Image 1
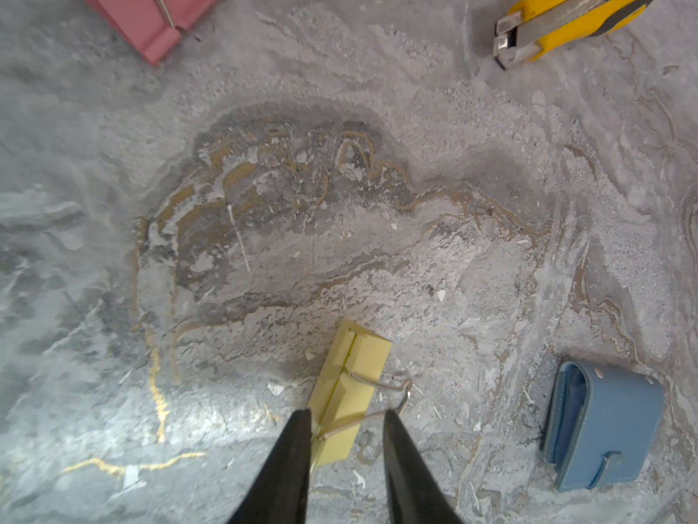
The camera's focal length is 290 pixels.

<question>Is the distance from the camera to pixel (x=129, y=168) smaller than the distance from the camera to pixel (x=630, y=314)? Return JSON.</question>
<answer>{"answer": true}</answer>
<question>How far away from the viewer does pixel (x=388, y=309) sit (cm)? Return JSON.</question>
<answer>{"answer_cm": 14.9}</answer>
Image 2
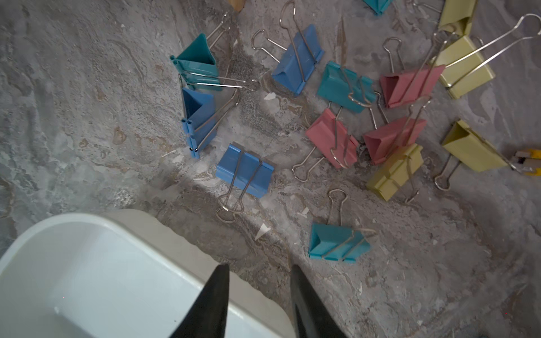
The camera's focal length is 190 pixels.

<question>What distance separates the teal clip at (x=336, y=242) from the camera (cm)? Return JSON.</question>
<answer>{"answer_cm": 18.0}</answer>
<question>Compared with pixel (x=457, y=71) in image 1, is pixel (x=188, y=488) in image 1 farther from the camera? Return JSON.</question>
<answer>{"answer": false}</answer>
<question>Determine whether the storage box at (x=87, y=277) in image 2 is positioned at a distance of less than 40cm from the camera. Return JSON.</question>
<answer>{"answer": true}</answer>
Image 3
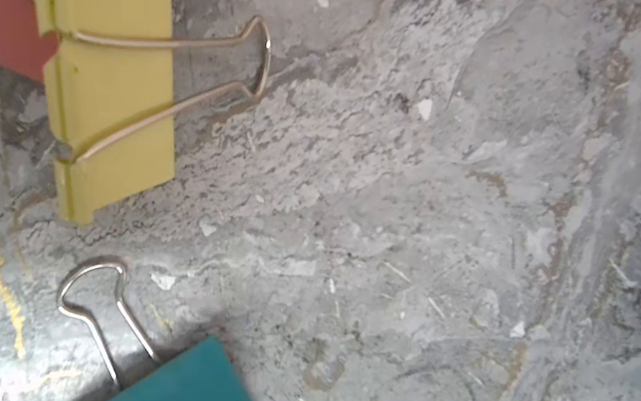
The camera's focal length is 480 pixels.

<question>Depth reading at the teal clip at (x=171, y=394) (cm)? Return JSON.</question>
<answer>{"answer_cm": 13.1}</answer>
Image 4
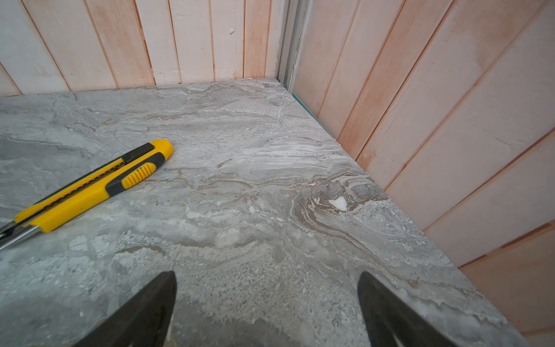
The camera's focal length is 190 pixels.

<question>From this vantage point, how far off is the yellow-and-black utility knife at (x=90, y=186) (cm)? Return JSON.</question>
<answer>{"answer_cm": 18.3}</answer>
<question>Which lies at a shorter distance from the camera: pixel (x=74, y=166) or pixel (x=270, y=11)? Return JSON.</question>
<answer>{"answer": "pixel (x=74, y=166)"}</answer>
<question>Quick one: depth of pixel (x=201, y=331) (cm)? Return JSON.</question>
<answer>{"answer_cm": 13.8}</answer>
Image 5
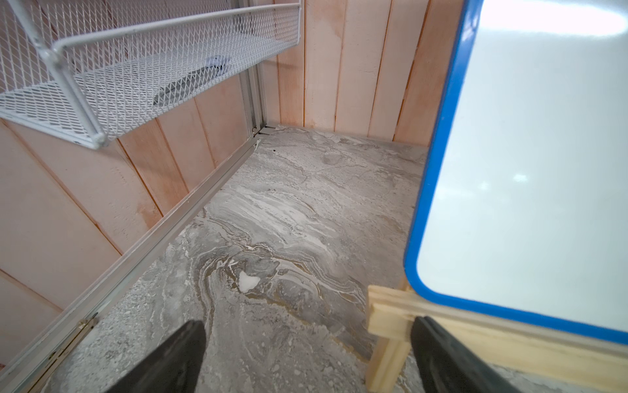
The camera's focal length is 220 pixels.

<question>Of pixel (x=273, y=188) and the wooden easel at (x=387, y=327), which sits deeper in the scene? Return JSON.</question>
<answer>{"answer": "pixel (x=273, y=188)"}</answer>
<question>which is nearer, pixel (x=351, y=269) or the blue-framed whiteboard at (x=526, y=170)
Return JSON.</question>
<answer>{"answer": "blue-framed whiteboard at (x=526, y=170)"}</answer>
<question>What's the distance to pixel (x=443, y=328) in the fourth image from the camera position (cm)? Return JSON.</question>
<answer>{"answer_cm": 15.8}</answer>
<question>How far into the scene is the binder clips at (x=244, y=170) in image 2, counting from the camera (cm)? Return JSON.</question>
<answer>{"answer_cm": 18.1}</answer>
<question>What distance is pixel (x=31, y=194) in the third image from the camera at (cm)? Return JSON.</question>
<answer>{"answer_cm": 11.4}</answer>
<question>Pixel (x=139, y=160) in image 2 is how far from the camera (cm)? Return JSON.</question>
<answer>{"answer_cm": 18.8}</answer>
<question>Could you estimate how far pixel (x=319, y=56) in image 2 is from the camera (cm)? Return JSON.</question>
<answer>{"answer_cm": 19.4}</answer>
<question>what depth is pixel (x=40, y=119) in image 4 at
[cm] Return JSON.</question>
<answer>{"answer_cm": 26.4}</answer>
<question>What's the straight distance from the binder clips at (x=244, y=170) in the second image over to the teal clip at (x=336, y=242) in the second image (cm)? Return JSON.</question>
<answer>{"answer_cm": 10.9}</answer>
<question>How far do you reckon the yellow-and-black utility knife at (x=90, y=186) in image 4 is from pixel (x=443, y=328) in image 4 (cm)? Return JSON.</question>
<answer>{"answer_cm": 32.9}</answer>
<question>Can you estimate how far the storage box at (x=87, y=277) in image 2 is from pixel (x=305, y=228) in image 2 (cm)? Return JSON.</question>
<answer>{"answer_cm": 21.8}</answer>
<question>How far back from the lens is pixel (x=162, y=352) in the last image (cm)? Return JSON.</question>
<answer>{"answer_cm": 7.7}</answer>
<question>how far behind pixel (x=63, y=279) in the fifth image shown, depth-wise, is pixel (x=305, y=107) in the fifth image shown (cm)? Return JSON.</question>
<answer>{"answer_cm": 20.7}</answer>
